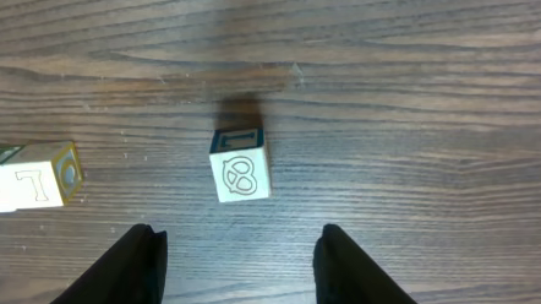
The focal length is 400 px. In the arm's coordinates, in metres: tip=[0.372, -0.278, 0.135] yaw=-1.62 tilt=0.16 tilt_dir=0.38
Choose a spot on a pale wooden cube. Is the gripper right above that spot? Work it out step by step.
Pale wooden cube: at (238, 153)
Where the gripper would land: (242, 91)
Offset right in the image ≈ -0.001 m
Offset up in the image ≈ -0.026 m
Image right, in the arm's axes = (cos(yaw), sin(yaw)) = (cos(-1.62), sin(-1.62)) = (-0.049, -0.999)
Image up, in the arm's axes = (-sin(yaw), cos(yaw)) = (0.999, -0.049)
Move = offset right * image right + offset up * image up = -0.001 * (-0.049, -0.999) + (-0.026) * (0.999, -0.049) = (-0.026, 0.002) m
New position = tip + move = (0.372, -0.278) + (-0.026, 0.002) = (0.346, -0.276) m
Length of the move = sqrt((-0.026)^2 + 0.002^2) = 0.026 m
Lined up (within 0.02 m)? 0.026 >= 0.02, so no
